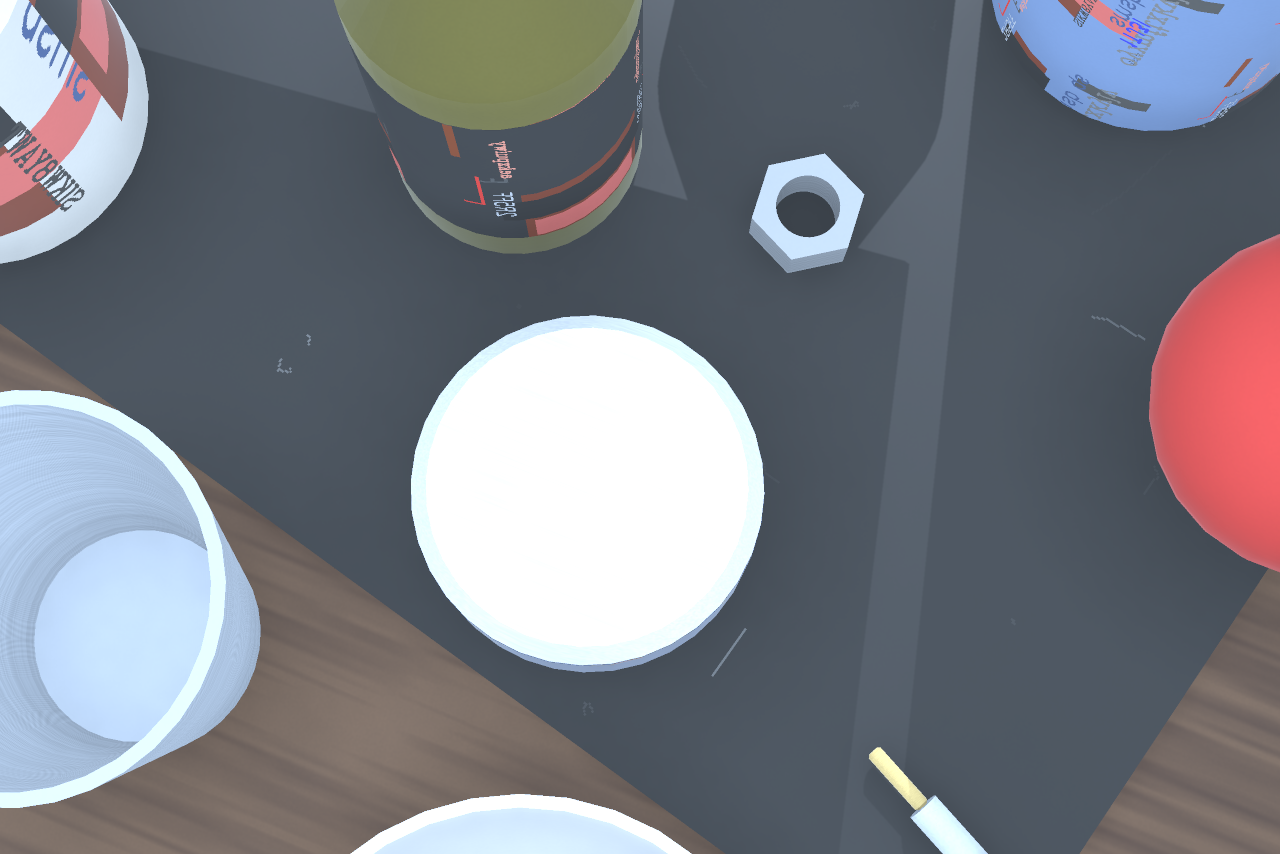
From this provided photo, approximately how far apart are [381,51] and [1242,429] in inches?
8.13

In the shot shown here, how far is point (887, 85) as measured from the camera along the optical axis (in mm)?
525

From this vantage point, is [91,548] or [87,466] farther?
[91,548]

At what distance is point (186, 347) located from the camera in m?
0.511

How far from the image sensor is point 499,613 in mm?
464

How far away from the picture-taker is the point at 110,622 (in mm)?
496

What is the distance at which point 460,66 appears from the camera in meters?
0.398

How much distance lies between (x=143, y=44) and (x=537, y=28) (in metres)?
0.176

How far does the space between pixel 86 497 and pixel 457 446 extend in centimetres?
8.9

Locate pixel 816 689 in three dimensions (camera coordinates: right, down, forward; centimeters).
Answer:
(4.4, 6.6, 49.5)

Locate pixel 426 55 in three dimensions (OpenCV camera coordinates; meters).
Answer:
(-0.043, -0.075, 0.398)

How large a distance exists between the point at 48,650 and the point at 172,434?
0.205ft

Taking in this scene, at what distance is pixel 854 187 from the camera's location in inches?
19.89

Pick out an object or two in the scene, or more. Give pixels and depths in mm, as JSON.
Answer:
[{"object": "cup", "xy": [107, 600], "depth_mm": 497}, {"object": "nut", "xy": [816, 182], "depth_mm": 510}]

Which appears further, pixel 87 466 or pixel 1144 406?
pixel 1144 406

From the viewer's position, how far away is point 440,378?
51.0 cm

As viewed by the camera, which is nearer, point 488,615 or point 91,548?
point 488,615

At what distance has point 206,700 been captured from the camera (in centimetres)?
42.0
